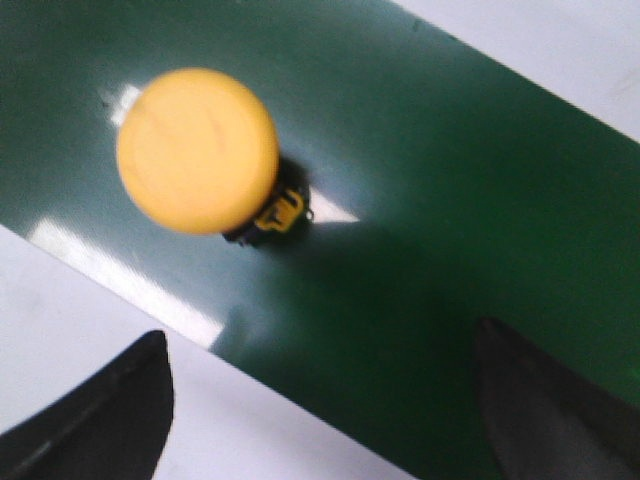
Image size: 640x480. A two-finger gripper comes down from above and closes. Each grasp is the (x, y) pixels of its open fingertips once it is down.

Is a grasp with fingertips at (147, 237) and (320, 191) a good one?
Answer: Yes

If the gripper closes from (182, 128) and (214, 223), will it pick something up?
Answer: No

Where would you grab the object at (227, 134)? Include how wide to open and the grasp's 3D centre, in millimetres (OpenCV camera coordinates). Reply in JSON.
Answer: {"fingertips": [[165, 255], [276, 78]], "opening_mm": 63, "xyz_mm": [-29, -18, 148]}

